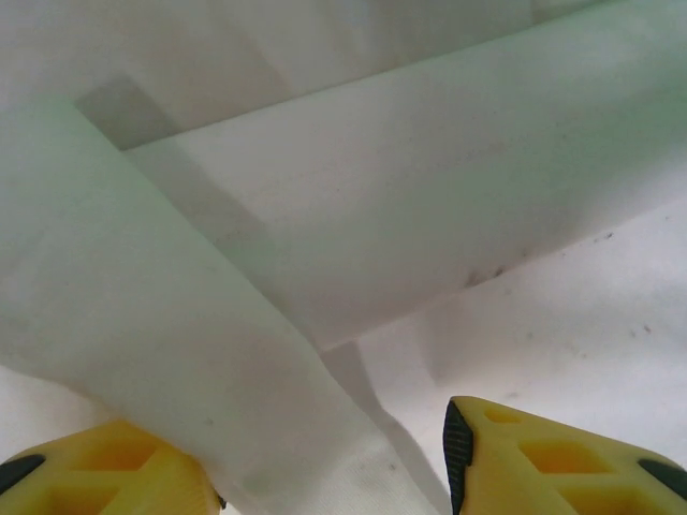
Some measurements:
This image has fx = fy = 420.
> What's the length of the vector from the surface at column 467, row 136 to the surface at column 433, row 32 (centimeters)?
2.5 centimetres
> Which one is closer up, the surface at column 280, row 56 or the surface at column 519, row 291?
the surface at column 280, row 56
> Please determine how far apart the surface at column 510, row 295 and the surface at column 280, row 56 are. Report lengths in centimeters.
8.2 centimetres
> Which one is less deep in the scene, the surface at column 467, row 136 or the surface at column 142, row 456?
the surface at column 142, row 456
> What's the straight distance from the surface at column 142, row 456 over to the surface at column 632, row 141 (centimeters)?
13.9 centimetres
> Where along the depth axis is the surface at column 632, row 141, counting from the camera (centimeters)?
11.4 centimetres
> hey which is further back, the surface at column 510, row 295 or the surface at column 433, row 32
the surface at column 510, row 295
